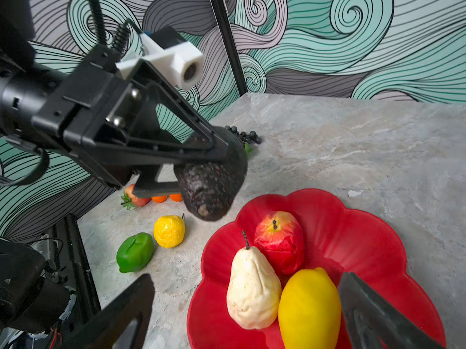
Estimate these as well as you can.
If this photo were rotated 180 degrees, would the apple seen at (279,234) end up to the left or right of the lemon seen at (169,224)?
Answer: left
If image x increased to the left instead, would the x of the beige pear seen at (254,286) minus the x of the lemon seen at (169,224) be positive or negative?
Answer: negative
